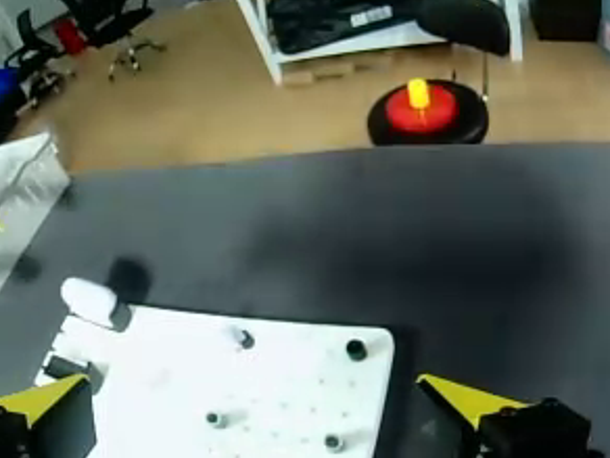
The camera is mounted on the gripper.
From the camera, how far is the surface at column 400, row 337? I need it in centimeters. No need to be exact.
Around 28 cm.

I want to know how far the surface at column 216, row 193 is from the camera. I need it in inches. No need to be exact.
The depth is 17 in.

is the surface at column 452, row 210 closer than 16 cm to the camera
No.

